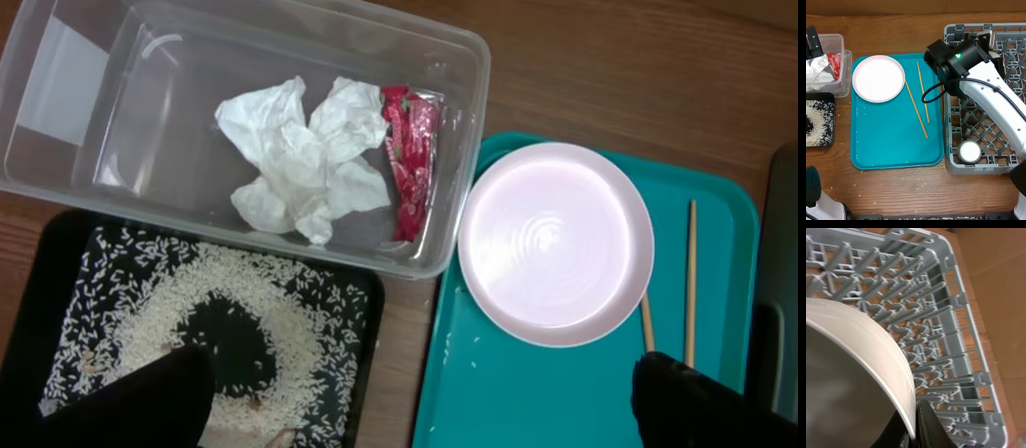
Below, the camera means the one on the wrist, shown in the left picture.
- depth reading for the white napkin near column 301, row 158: 35.8 centimeters
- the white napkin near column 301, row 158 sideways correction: left: 10.1 centimeters
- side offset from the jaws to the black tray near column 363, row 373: left: 5.4 centimeters
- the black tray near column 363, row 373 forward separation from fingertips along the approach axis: 21.4 centimeters
